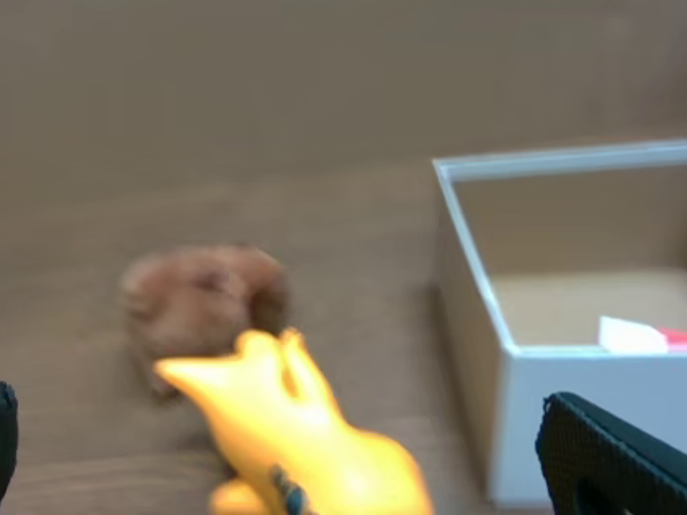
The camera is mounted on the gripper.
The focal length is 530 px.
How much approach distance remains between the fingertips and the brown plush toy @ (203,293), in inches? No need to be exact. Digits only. 8
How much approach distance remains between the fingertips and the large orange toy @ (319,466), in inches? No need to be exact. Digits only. 3
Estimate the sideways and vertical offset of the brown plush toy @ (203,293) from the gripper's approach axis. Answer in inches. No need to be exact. left by 2; down by 5
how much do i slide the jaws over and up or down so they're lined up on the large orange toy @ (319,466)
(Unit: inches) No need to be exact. right by 1; down by 5
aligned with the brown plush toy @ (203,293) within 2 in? no
